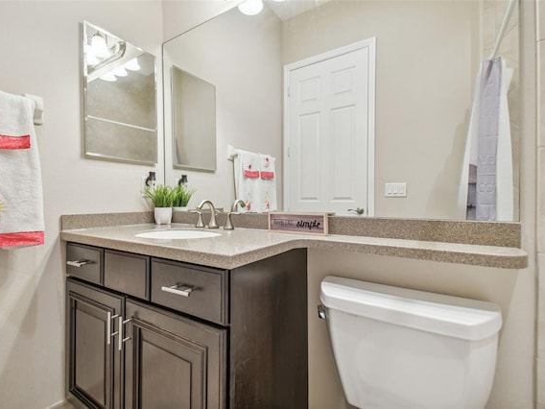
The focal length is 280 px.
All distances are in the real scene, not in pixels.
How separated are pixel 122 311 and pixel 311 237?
2.54 ft

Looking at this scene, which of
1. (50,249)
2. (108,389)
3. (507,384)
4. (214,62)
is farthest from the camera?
(214,62)

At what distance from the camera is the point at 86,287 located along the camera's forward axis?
4.18 feet

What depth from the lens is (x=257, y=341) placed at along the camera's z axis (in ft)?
2.97

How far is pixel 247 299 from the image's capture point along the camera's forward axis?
2.83 feet

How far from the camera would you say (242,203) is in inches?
57.1

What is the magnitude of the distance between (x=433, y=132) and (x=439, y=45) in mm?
317

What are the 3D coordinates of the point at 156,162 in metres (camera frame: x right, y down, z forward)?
(-0.73, -0.26, 1.79)

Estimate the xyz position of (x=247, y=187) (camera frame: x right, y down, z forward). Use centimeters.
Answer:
(-13, -9, 144)

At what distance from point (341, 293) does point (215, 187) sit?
0.99m

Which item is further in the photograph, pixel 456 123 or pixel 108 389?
pixel 108 389

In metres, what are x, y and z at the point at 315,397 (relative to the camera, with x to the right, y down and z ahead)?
(0.18, 0.83, 1.20)

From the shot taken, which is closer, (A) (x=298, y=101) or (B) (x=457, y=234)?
(B) (x=457, y=234)

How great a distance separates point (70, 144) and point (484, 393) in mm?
1885

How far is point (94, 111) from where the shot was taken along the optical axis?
1.50 meters

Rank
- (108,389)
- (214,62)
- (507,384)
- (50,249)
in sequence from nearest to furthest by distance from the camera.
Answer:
(507,384)
(108,389)
(50,249)
(214,62)

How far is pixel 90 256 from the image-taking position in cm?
125

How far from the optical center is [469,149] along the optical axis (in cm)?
93

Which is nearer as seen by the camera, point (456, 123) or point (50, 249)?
point (456, 123)

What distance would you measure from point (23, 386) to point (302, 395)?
1238mm

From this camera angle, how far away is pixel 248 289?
869 millimetres

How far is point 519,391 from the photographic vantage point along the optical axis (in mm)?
821

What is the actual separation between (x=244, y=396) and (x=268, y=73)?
135 cm
